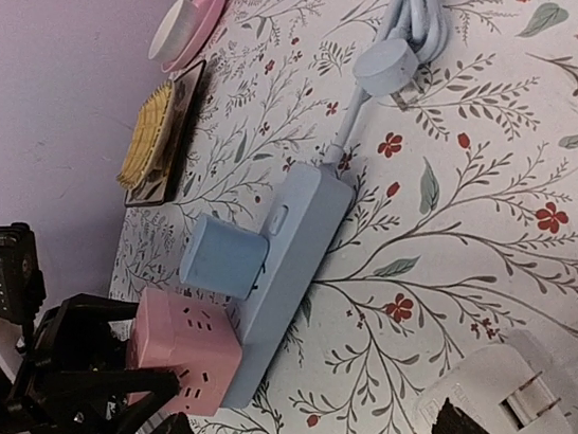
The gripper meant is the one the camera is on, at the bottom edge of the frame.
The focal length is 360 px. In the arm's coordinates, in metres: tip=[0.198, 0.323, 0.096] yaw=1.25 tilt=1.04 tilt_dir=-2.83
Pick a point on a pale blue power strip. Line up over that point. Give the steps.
Pale blue power strip: at (311, 201)
Spot straight below the gripper: (431, 402)
Error right in the image ≈ -0.054 m
Error up in the image ≈ 0.109 m
Image right, in the arm's axes = (cos(yaw), sin(yaw)) = (cos(1.25), sin(1.25)) = (0.315, 0.949)
Image up, in the arm's axes = (-sin(yaw), cos(yaw)) = (-0.949, 0.315)
Move = error right · image right + error up · image up = -0.054 · (0.315, 0.949) + 0.109 · (-0.949, 0.315) = (-0.120, -0.017) m
New position = tip + move = (0.198, 0.323) + (-0.120, -0.017) = (0.078, 0.306) m
Distance to move = √((-0.120)² + (-0.017)²) = 0.121 m
Already lined up (within 0.02 m)? 0.121 ≥ 0.02, so no
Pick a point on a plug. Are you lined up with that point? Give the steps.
Plug: at (384, 70)
Spot straight below the gripper: (431, 402)
Error right in the image ≈ 0.007 m, after correcting for the viewing angle (in raw pixels, the point is left of the landing spot)
Error up in the image ≈ 0.167 m
Image right, in the arm's axes = (cos(yaw), sin(yaw)) = (cos(1.25), sin(1.25)) = (0.315, 0.949)
Image up, in the arm's axes = (-sin(yaw), cos(yaw)) = (-0.949, 0.315)
Move = error right · image right + error up · image up = 0.007 · (0.315, 0.949) + 0.167 · (-0.949, 0.315) = (-0.156, 0.059) m
New position = tip + move = (0.198, 0.323) + (-0.156, 0.059) = (0.042, 0.382) m
Distance to move = √((-0.156)² + 0.059²) = 0.167 m
Lined up (within 0.02 m)? 0.167 ≥ 0.02, so no
